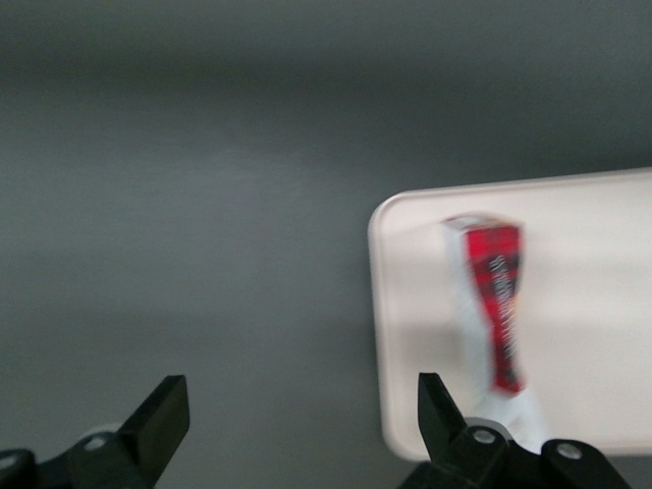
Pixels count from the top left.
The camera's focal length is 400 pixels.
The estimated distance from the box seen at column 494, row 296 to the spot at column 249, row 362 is 9.9 inches.
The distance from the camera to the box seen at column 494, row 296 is 11.6 inches.
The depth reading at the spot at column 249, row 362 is 16.3 inches.
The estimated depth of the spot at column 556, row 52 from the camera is 14.1 inches.
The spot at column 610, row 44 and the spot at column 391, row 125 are 8.1 inches apart.
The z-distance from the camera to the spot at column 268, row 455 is 16.7 inches.
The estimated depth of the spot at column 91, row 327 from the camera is 16.6 inches.
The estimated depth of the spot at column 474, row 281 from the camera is 11.9 inches.
